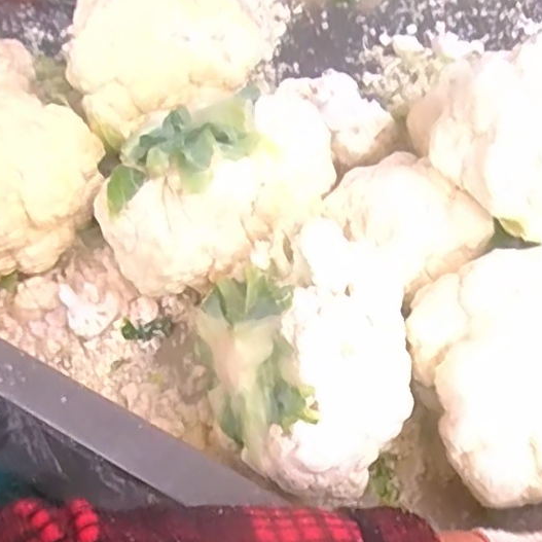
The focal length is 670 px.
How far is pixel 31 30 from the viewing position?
0.749m

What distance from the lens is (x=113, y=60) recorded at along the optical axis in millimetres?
557

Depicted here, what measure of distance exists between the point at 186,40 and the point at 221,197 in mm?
186

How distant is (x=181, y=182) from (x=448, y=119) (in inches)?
7.31

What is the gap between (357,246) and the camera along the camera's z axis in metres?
0.404

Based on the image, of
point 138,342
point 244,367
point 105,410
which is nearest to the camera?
point 244,367

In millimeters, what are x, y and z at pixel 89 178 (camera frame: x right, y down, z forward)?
(-146, -75, 546)

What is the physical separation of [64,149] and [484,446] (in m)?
0.376

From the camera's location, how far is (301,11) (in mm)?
748

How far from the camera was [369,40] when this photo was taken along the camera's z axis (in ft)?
2.359

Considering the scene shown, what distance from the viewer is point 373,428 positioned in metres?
0.382

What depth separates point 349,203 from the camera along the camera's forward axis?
490mm

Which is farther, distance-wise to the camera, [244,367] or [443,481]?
[443,481]

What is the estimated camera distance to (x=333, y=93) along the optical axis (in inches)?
22.46

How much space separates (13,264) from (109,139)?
0.451 feet

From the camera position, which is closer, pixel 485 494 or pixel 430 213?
pixel 485 494

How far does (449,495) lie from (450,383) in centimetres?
9.4

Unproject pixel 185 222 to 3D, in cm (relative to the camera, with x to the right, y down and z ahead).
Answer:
(-5.8, -3.3, 46.2)

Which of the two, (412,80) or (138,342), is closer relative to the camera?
(138,342)

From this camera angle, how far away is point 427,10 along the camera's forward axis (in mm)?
737

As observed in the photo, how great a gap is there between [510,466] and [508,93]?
0.230 meters

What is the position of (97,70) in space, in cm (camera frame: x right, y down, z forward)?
(-14.3, -16.6, 55.9)

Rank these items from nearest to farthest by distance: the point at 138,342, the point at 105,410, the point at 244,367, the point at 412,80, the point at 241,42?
the point at 244,367
the point at 105,410
the point at 138,342
the point at 241,42
the point at 412,80
